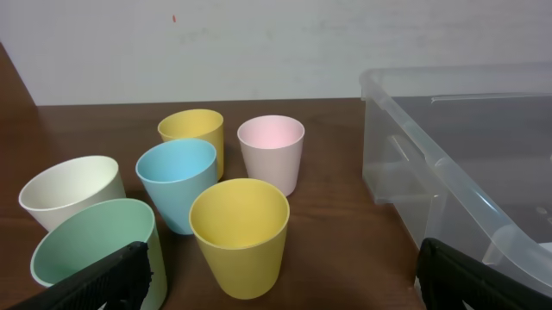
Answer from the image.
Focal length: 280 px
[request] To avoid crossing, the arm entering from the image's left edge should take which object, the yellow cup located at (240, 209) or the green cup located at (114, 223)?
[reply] the green cup
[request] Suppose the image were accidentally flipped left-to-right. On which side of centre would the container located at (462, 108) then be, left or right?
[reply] left
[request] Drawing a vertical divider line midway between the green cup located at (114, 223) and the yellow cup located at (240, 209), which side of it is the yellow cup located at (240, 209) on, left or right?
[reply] right
